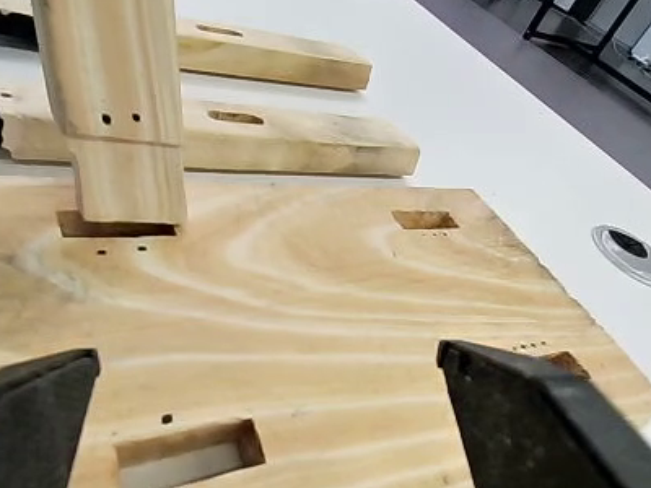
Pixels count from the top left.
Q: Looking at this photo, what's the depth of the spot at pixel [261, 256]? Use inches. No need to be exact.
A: 7
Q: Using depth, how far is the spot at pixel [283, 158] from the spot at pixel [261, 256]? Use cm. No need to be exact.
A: 10
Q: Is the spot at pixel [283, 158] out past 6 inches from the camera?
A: yep
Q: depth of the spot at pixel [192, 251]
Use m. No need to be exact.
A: 0.17
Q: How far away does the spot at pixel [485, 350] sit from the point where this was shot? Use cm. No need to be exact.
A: 9
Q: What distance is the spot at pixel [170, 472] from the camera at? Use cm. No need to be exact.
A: 12
